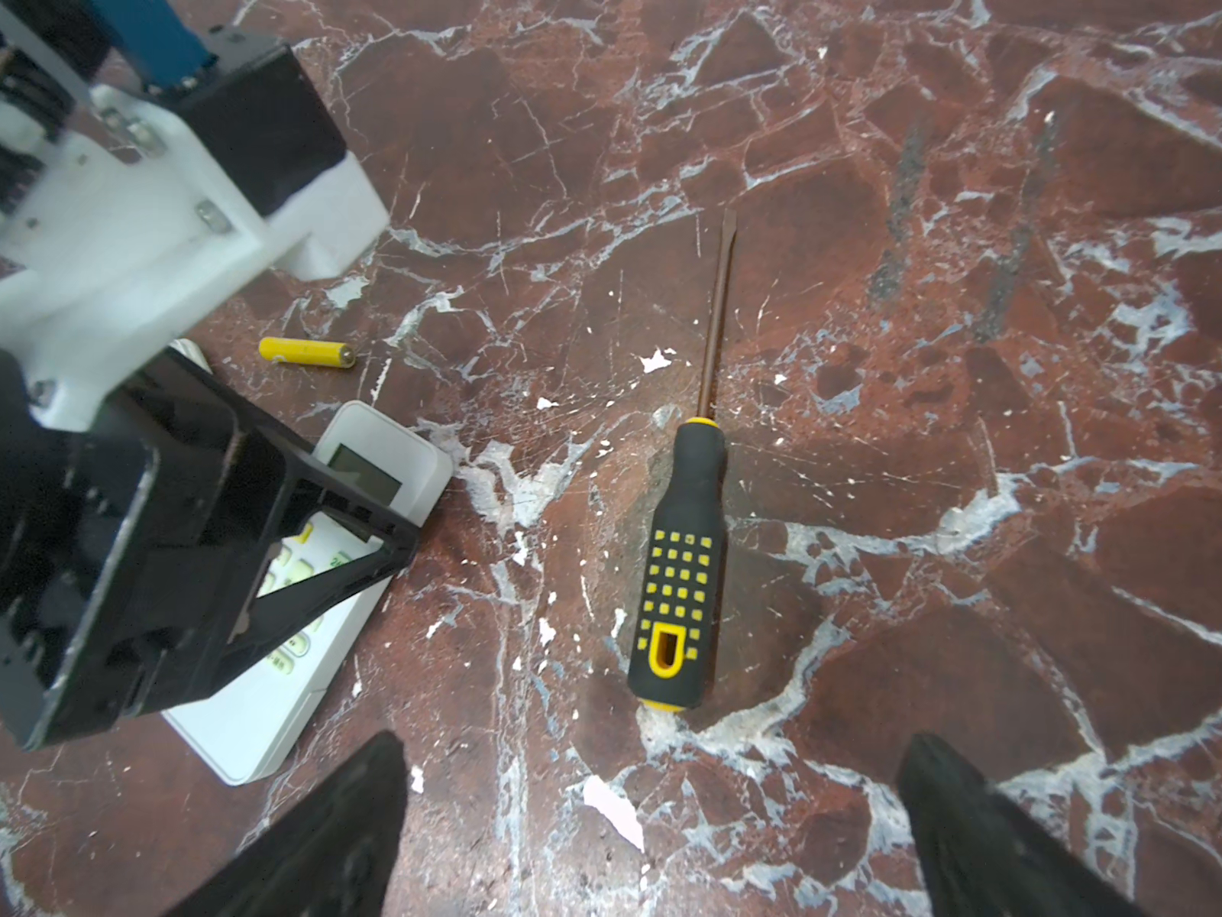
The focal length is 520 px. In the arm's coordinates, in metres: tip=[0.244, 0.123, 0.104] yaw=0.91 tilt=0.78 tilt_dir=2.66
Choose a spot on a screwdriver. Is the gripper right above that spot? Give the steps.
Screwdriver: pixel (668, 679)
Where the gripper would land: (679, 706)
Gap right in the image: about -0.003 m
Gap up in the image: about 0.008 m
Image right, in the arm's axes = (cos(yaw), sin(yaw)) = (cos(0.91), sin(0.91)) = (0.614, 0.790)
Image up, in the arm's axes = (-sin(yaw), cos(yaw)) = (-0.790, 0.614)
Move = gap right * image right + gap up * image up = -0.003 * (0.614, 0.790) + 0.008 * (-0.790, 0.614) = (-0.008, 0.003) m
Target = tip + move = (0.244, 0.123) + (-0.008, 0.003) = (0.236, 0.126) m
Distance to move = sqrt((-0.008)^2 + 0.003^2) = 0.009 m
Lined up (within 0.02 m)? 0.009 < 0.02, so yes
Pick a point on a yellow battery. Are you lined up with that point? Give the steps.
Yellow battery: pixel (276, 348)
Where the gripper would land: (679, 706)
Gap right in the image: about -0.183 m
Gap up in the image: about 0.138 m
Image right, in the arm's axes = (cos(yaw), sin(yaw)) = (cos(0.91), sin(0.91)) = (0.614, 0.790)
Image up, in the arm's axes = (-sin(yaw), cos(yaw)) = (-0.790, 0.614)
Move = gap right * image right + gap up * image up = -0.183 * (0.614, 0.790) + 0.138 * (-0.790, 0.614) = (-0.221, -0.060) m
Target = tip + move = (0.244, 0.123) + (-0.221, -0.060) = (0.023, 0.063) m
Distance to move = sqrt((-0.221)^2 + (-0.060)^2) = 0.229 m
Lined up (within 0.02 m)? 0.229 >= 0.02, so no
